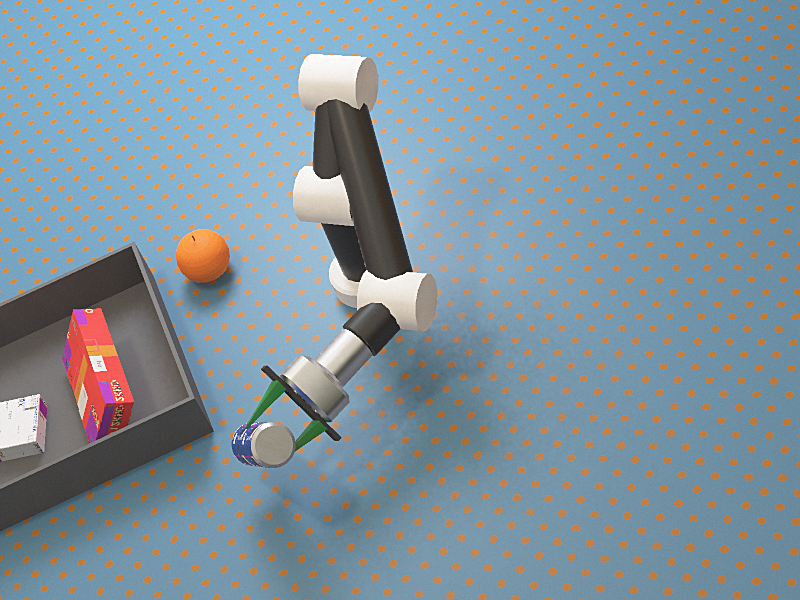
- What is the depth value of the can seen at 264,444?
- 2.14 meters
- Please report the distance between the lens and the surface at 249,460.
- 2.19 meters
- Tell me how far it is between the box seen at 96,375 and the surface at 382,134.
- 0.56 meters
